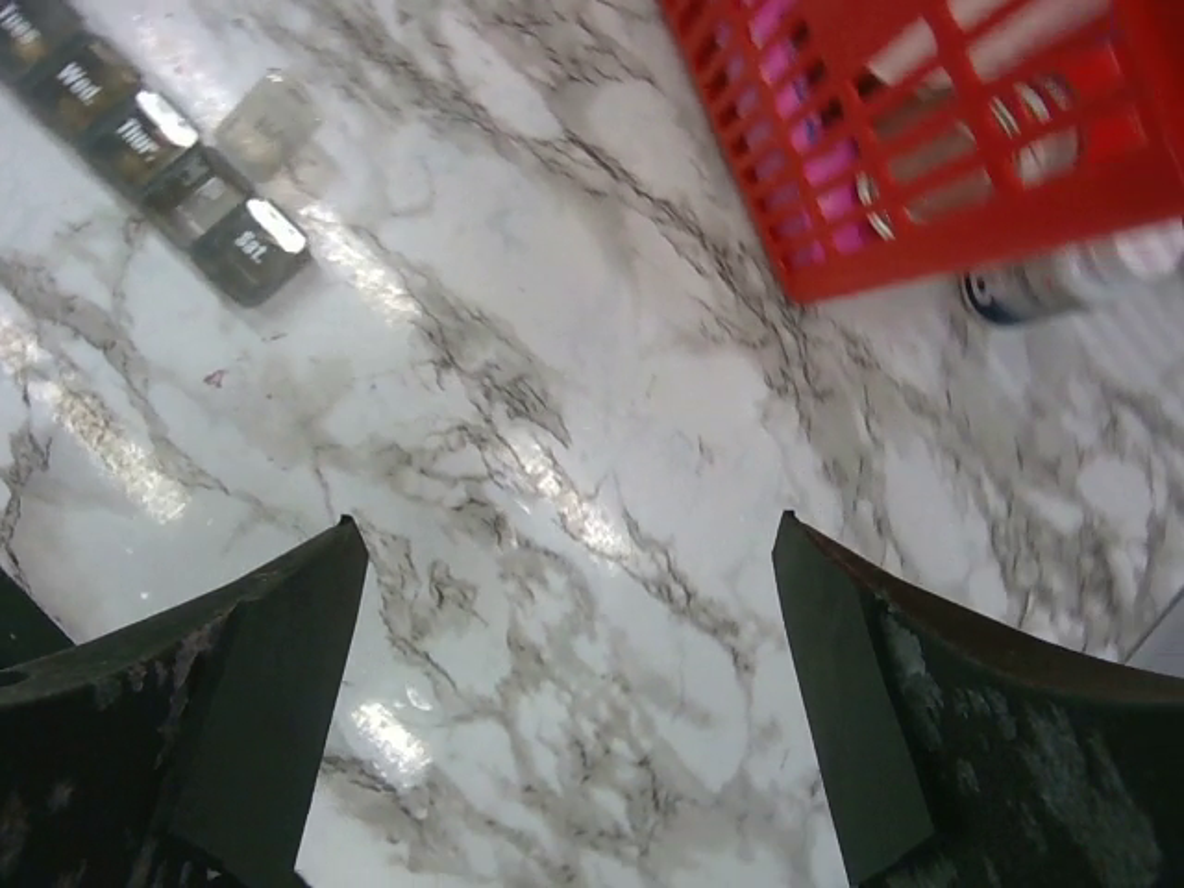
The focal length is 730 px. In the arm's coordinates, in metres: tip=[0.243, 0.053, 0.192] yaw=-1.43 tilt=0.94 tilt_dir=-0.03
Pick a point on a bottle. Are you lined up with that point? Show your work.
Bottle: at (1133, 263)
Where the gripper would land if it went straight down: (490, 513)
Offset right in the image ≈ 0.263 m
Offset up in the image ≈ 0.103 m
Image right, in the arm's axes = (cos(yaw), sin(yaw)) = (cos(-1.43), sin(-1.43)) = (0.140, -0.990)
Image up, in the arm's axes = (-sin(yaw), cos(yaw)) = (0.990, 0.140)
Move = offset right × image right + offset up × image up = 0.263 × (0.140, -0.990) + 0.103 × (0.990, 0.140) = (0.139, -0.246) m
Target = tip + move = (0.243, 0.053) + (0.139, -0.246) = (0.382, -0.193) m
Distance to move = √(0.139² + (-0.246)²) = 0.283 m
Lined up (within 0.02 m)? 0.283 ≥ 0.02, so no
